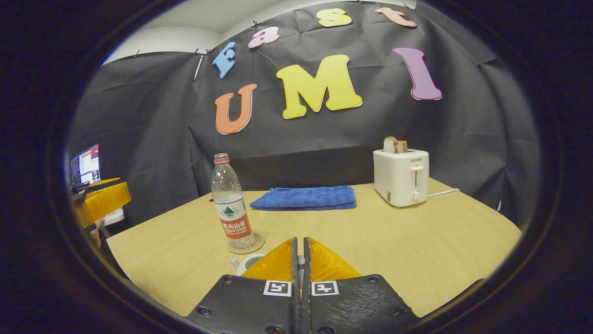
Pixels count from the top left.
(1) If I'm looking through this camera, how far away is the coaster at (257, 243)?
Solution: 308 mm
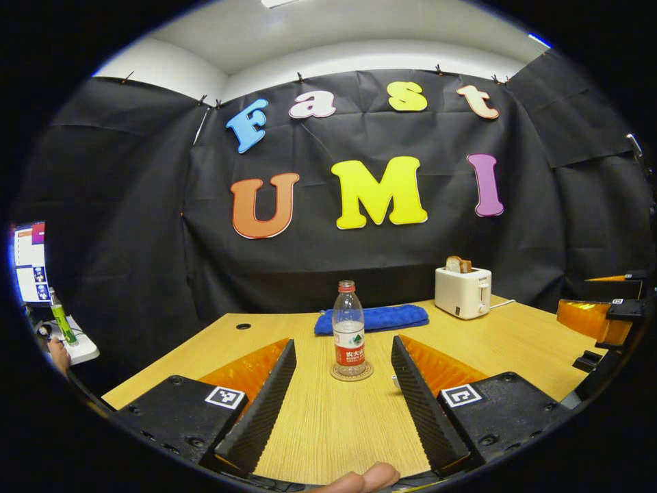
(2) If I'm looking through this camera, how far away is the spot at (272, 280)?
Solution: 792 mm
